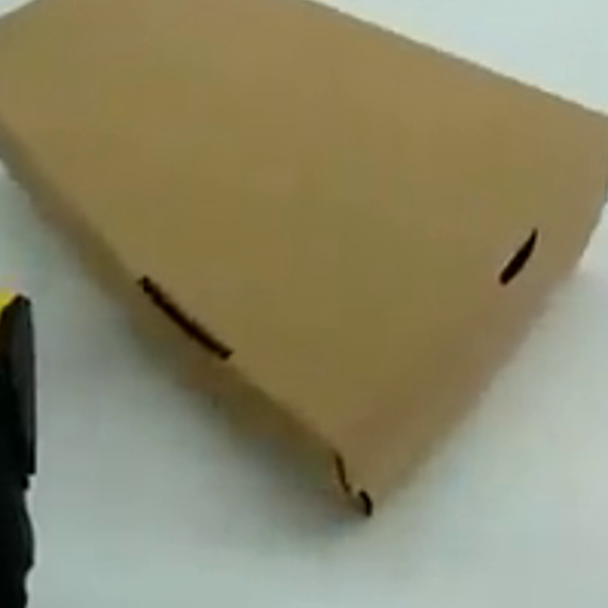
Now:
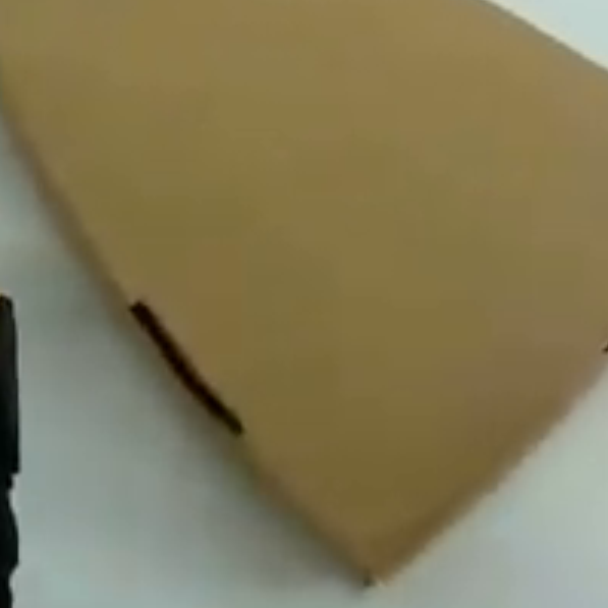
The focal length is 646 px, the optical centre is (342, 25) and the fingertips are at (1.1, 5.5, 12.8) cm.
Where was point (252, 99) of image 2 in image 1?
[216, 129]
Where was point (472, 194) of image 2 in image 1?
[393, 176]
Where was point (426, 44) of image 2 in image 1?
[349, 73]
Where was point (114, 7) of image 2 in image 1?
[98, 76]
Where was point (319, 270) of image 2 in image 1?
[279, 240]
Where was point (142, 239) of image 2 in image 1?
[142, 233]
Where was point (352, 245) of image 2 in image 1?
[303, 221]
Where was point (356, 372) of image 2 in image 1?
[314, 307]
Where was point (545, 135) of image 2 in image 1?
[450, 129]
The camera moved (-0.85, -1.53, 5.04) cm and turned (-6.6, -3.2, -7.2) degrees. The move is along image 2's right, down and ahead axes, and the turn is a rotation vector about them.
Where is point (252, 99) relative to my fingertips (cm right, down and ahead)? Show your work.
Match in image 1: (216, 129)
Lens distortion: small
Corrected for the turn = (216, 129) rotated by (6.6, 3.2, 7.2) degrees = (247, 39)
Disparity in y = 39 - 99 = -60 px
Pixels from centre = 39 - 25 = 14 px
Depth = (focal length * move down - pixels from centre * move ahead) / disparity = (646 * (-1.53) - 14 * 5.04) / (-60) = (-988.38 - 70.56) / (-60) = -1058.94 / (-60) = 17.6 cm
Right of the camera = (x - centre x) * depth / focal length = (252 - 342) * 17.6 / 646 = -2.5 cm
Down from the camera = (y - centre y) * depth / focal length = (99 - 25) * 17.6 / 646 = 2.0 cm
From the fingertips = (right, down, depth) - fingertips = (-2.5, 2.0, 17.6) - (1.1, 5.5, 12.8) = (-3.6, -3.5, 4.8) cm
Between the fingers? no
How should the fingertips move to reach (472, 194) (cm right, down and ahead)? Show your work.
Match in image 1: (393, 176)
Lens distortion: small
Corrected for the turn = (393, 176) rotated by (6.6, 3.2, 7.2) degrees = (414, 107)
Disparity in y = 107 - 194 = -87 px
Pixels from centre = 107 - 25 = 82 px
Depth = (focal length * move down - pixels from centre * move ahead) / disparity = (646 * (-1.53) - 82 * 5.04) / (-87) = (-988.38 - 413.28) / (-87) = -1401.66 / (-87) = 16.1 cm
Right of the camera ~ 3.3 cm
Down from the camera ~ 4.4 cm
From the fingertips = (right, down, depth) - fingertips = (3.3, 4.4, 16.1) - (1.1, 5.5, 12.8) = (2.2, -1.1, 3.3) cm
Between the fingers? no
